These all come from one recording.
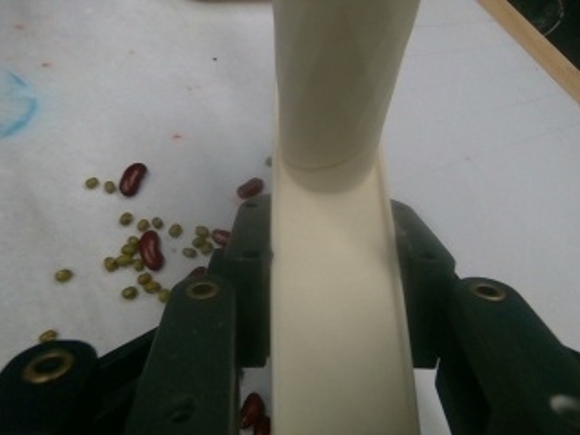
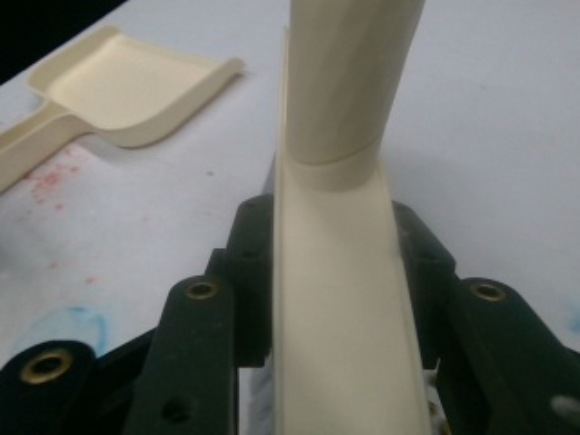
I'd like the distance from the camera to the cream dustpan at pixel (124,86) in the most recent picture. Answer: 0.310 metres
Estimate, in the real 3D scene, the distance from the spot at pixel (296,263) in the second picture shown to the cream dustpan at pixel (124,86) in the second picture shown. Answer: 0.286 metres
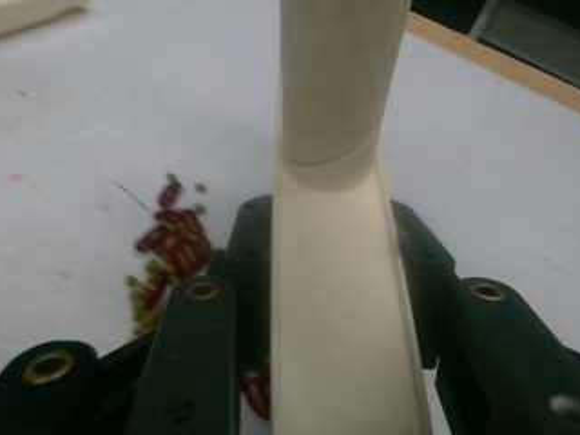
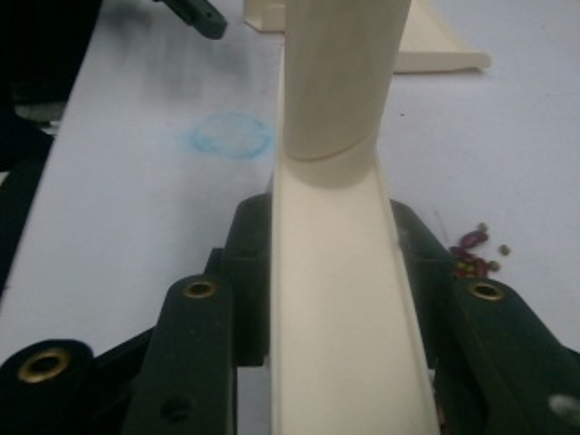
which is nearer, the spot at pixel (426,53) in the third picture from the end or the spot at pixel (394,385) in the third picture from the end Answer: the spot at pixel (394,385) in the third picture from the end
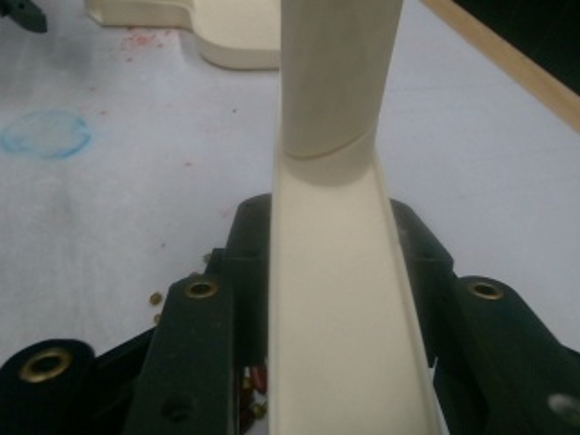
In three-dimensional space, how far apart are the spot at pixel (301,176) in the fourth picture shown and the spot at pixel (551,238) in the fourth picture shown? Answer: 0.168 metres
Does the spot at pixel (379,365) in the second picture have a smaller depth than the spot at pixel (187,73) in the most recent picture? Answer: yes
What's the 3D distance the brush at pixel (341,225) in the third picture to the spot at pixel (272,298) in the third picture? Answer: 0.024 metres
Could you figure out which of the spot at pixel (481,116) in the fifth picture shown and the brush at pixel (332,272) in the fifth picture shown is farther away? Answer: the spot at pixel (481,116) in the fifth picture shown
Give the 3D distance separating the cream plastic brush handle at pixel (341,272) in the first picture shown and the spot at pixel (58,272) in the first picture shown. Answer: 0.110 metres
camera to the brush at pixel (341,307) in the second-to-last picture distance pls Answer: 0.075 metres
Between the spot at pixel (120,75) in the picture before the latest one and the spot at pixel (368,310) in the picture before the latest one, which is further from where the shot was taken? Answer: the spot at pixel (120,75) in the picture before the latest one
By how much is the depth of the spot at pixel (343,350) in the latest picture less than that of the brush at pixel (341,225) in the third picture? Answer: 0.021 metres
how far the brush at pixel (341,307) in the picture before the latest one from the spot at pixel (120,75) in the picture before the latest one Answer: 0.275 metres
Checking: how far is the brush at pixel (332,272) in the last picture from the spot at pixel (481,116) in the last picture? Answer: 0.294 metres
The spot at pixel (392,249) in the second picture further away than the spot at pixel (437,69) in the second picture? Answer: no
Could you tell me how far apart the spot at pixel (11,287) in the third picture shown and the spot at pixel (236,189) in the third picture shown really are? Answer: 0.103 metres
